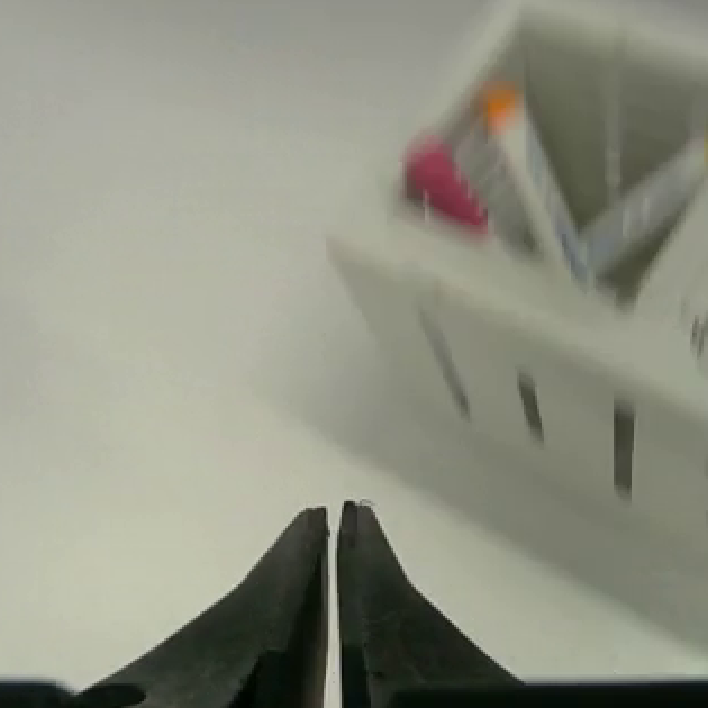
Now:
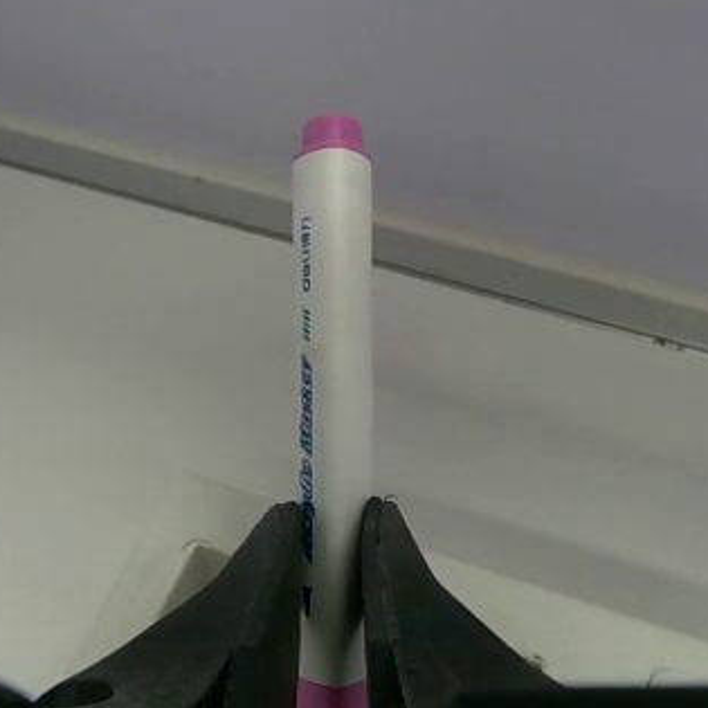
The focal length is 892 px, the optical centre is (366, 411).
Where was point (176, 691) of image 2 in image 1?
on the gripper
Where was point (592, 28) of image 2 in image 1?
out of view
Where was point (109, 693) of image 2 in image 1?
on the gripper
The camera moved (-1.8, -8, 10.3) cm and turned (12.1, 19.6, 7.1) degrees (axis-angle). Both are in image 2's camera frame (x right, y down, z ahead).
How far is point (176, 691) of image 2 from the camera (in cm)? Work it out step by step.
Match in image 1: it moves with the camera, so can't triangulate
Depth by eye ≈ 7.6 cm
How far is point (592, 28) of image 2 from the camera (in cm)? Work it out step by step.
Match in image 1: out of view, so can't triangulate
Depth by eye ≈ 33.8 cm
